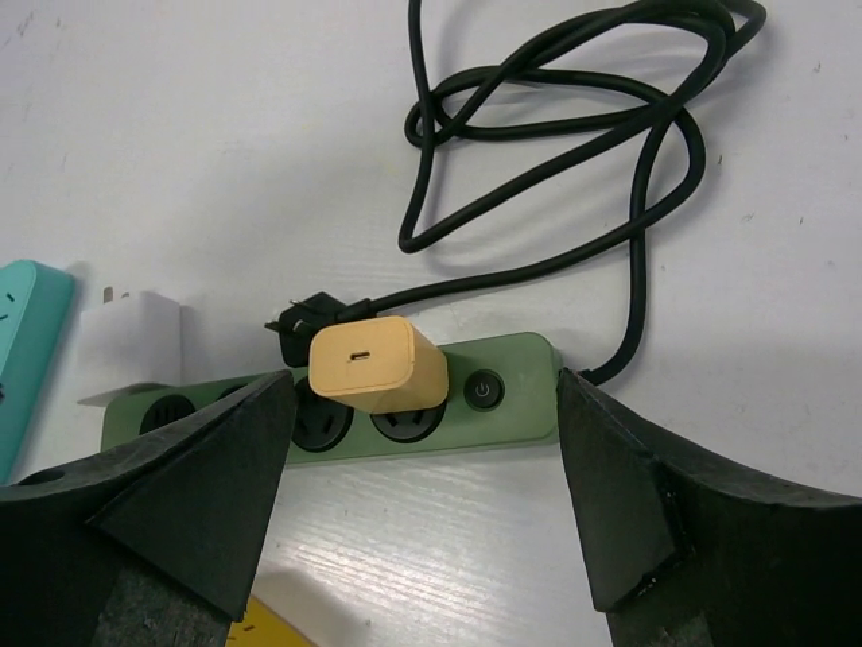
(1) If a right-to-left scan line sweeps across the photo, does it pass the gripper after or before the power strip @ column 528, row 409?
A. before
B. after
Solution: B
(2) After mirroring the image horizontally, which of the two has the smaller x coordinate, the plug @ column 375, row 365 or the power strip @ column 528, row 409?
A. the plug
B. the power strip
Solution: B
